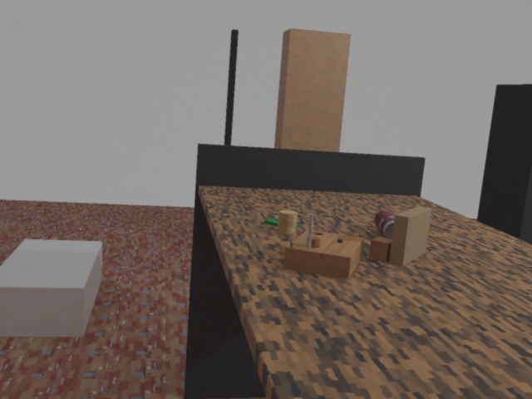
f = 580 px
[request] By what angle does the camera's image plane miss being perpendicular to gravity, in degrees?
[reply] 80
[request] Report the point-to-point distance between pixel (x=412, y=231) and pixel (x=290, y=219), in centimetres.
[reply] 30
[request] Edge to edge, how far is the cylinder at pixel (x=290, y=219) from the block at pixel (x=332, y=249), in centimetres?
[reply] 12
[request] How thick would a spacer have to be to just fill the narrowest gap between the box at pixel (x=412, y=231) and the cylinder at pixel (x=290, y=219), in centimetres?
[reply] 27
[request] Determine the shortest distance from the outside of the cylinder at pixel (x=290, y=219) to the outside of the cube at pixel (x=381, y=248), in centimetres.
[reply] 22
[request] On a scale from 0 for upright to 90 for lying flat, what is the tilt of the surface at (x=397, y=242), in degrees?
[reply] 0
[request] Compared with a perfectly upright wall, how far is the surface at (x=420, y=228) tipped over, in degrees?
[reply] 0
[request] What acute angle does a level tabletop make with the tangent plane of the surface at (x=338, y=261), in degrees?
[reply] 90
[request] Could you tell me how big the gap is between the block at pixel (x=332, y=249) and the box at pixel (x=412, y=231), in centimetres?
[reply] 6
